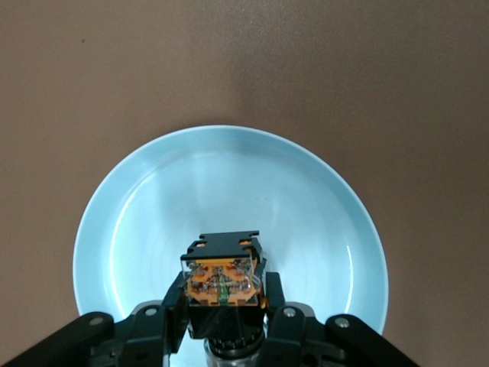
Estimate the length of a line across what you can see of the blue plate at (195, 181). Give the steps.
Actual size ≈ 17.0 cm
Edge pixels: (82, 218), (377, 232)
Size in the image = √((377 − 82)² + (232 − 218)²) = 295 px
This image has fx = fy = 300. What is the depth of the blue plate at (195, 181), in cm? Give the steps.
Depth = focal length × actual size ÷ size in the image = 300 × 17.0 ÷ 295 = 17.3 cm
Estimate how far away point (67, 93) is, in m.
0.192
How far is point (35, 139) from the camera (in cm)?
19.8
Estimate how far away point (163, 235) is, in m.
0.186
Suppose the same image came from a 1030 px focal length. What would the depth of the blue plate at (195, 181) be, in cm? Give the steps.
Depth = focal length × actual size ÷ size in the image = 1030 × 17.0 ÷ 295 = 59.4 cm
